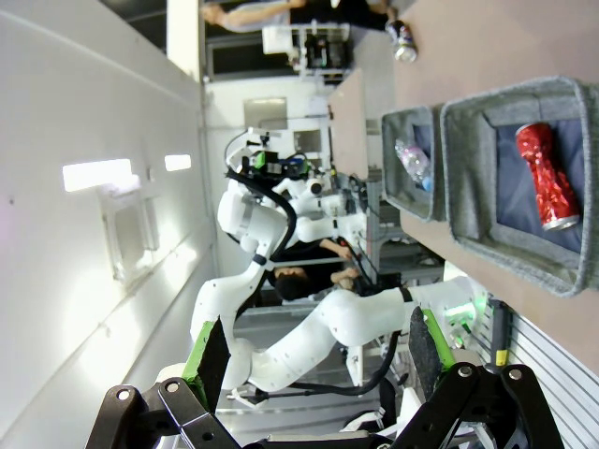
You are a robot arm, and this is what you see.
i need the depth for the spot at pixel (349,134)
About 2058mm.

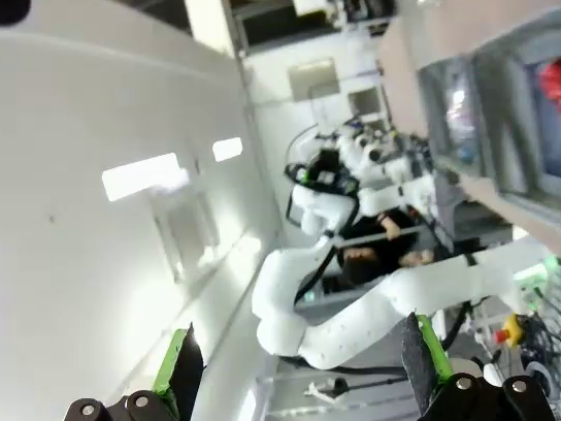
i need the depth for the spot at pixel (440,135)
About 822mm.

